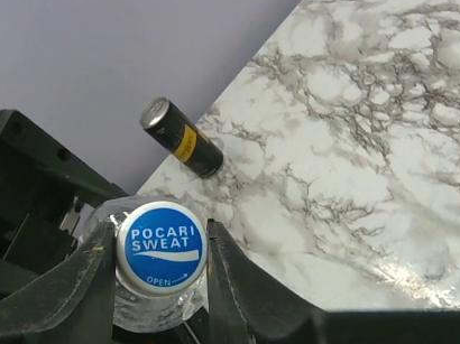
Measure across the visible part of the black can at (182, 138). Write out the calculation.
Physical size ≈ 5.1 cm
Opposite edges: (169, 151), (194, 127)
Size in pixels = √((194 − 169)² + (151 − 127)²) = 35 px
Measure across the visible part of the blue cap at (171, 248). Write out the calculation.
Physical size ≈ 2.6 cm
Opposite edges: (117, 248), (207, 248)
Size in pixels = 207 − 117 = 90 px
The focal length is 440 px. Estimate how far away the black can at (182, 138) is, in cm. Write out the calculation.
Distance from the camera = focal length × physical size ÷ size in pixels = 440 × 5.1 ÷ 35 = 64.1 cm
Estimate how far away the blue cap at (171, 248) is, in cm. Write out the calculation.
Distance from the camera = focal length × physical size ÷ size in pixels = 440 × 2.6 ÷ 90 = 12.7 cm
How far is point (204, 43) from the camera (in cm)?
79.0
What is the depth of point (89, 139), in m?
0.77
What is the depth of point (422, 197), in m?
0.47
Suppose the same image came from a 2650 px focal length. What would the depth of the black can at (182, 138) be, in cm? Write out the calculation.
Distance from the camera = focal length × physical size ÷ size in pixels = 2650 × 5.1 ÷ 35 = 386.1 cm
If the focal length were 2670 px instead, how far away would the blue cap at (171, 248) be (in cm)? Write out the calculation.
Distance from the camera = focal length × physical size ÷ size in pixels = 2670 × 2.6 ÷ 90 = 77.1 cm
